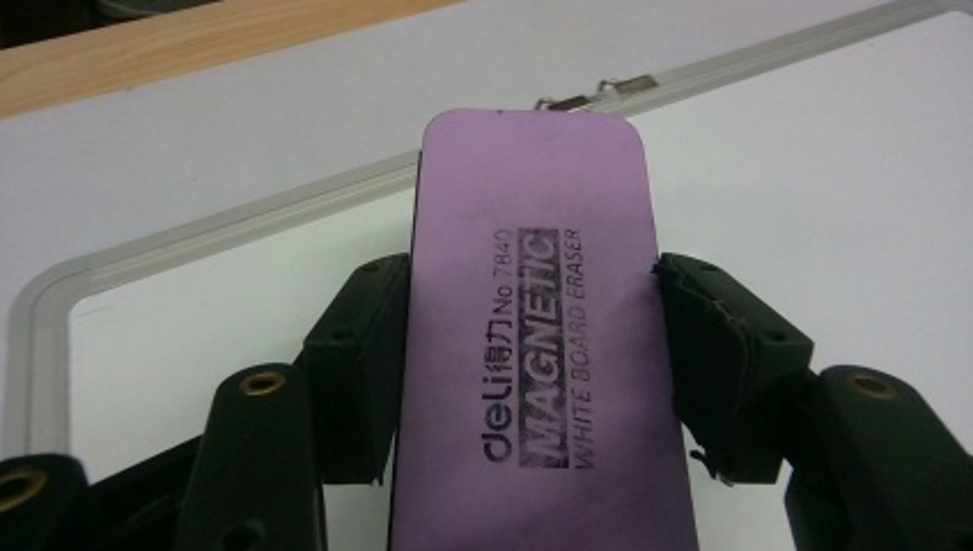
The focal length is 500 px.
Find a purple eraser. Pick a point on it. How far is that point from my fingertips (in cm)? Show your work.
Where the fingertips would meet: at (529, 309), depth ≈ 11.4 cm
Purple eraser: at (542, 458), depth ≈ 7.7 cm
Forward = object depth − fingertip depth = 7.7 − 11.4 = -3.7 cm
Right of the fingertips ≈ -0.1 cm
Down from the fingertips ≈ 2.1 cm
Distance = √(forward² + right² + down²) = √((-3.7)² + (-0.1)² + 2.1²) = 4.3 cm
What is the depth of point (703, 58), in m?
0.25
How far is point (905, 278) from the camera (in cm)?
17.3
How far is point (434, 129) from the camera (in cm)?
10.3
